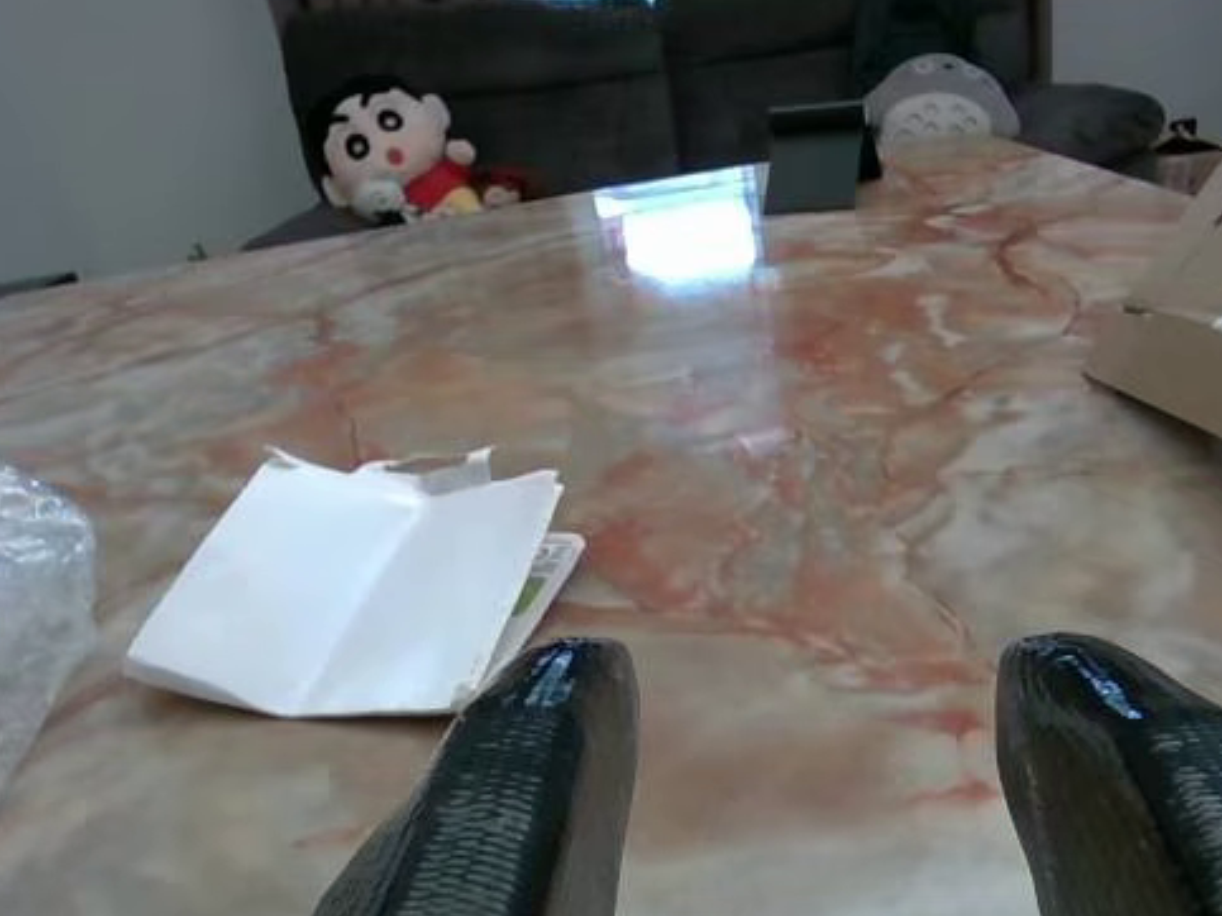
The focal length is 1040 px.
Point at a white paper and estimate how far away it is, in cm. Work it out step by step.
Location: (355, 585)
Endpoints: (169, 586), (564, 581)
Apparent size = sqrt((564 - 169)^2 + (586 - 581)^2) = 395 px
Actual size ≈ 10.7 cm
Depth = focal length * actual size / apparent size = 1040 * 10.7 / 395 = 28.2 cm
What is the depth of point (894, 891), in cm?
19.1
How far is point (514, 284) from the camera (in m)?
0.642
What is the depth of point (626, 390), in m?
0.437
